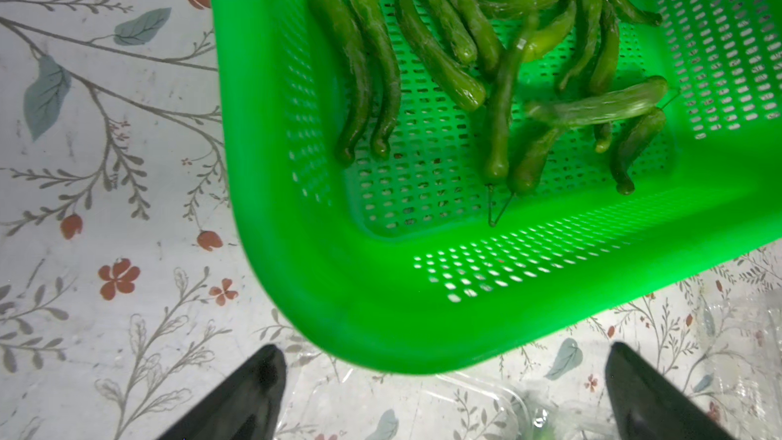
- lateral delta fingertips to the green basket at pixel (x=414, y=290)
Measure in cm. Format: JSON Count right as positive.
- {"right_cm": -1.1}
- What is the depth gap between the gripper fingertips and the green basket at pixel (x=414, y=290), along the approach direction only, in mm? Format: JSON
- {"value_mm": 42}
